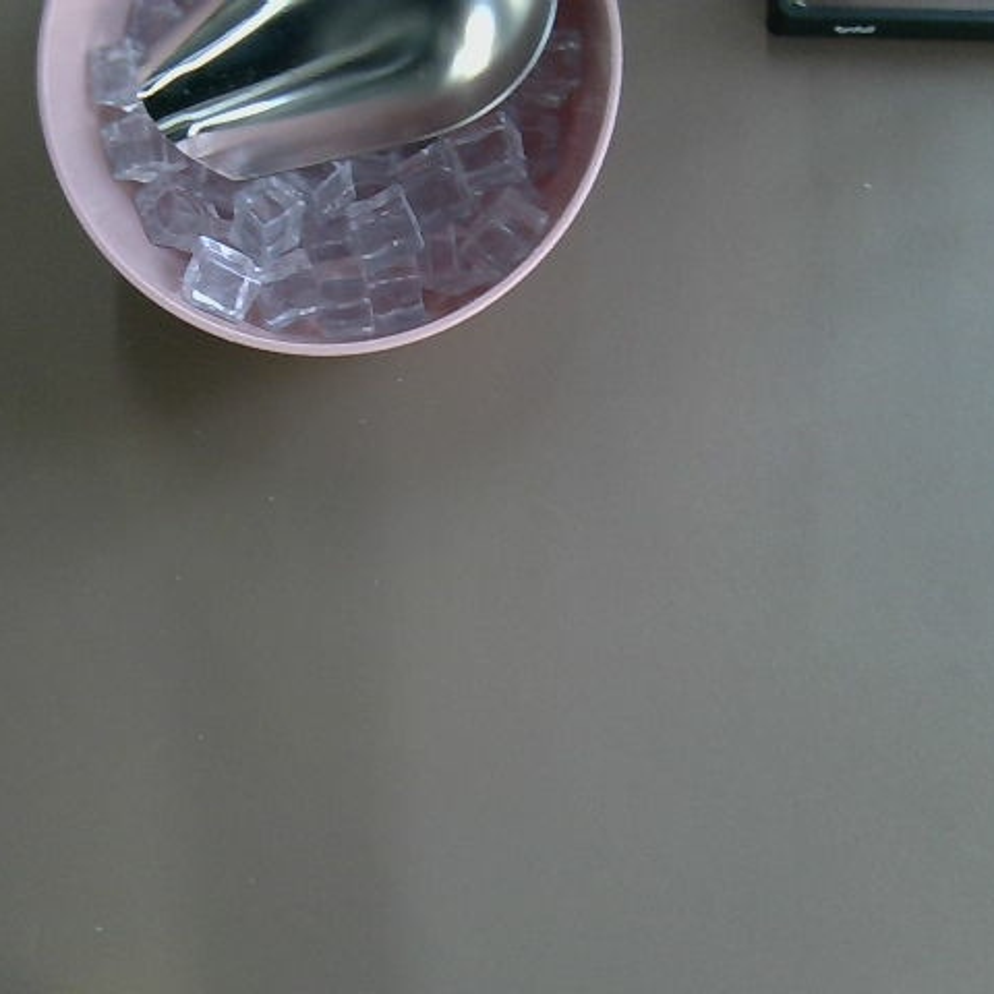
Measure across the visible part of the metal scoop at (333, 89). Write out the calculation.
True span ≈ 13.5 cm
Endpoints: (143, 89), (512, 89)
Span in the image = 512 − 143 = 369 px
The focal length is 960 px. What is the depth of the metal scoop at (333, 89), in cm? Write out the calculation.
Depth = focal length × true span / span in the image = 960 × 13.5 / 369 = 35.1 cm
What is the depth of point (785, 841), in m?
0.41
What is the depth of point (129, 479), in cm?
43.1
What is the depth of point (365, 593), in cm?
42.2
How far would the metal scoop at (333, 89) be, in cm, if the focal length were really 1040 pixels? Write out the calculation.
Depth = focal length × true span / span in the image = 1040 × 13.5 / 369 = 38.0 cm
